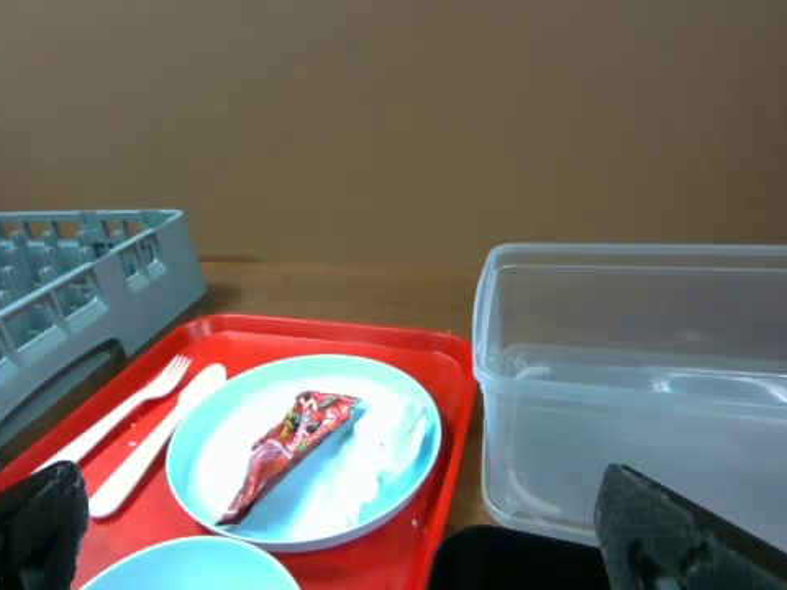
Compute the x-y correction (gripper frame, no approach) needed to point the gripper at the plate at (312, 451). left: 0.8 inches, down: 6.9 inches
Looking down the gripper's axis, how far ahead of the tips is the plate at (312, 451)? 8.2 inches
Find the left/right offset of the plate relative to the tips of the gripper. left: 0.8 inches
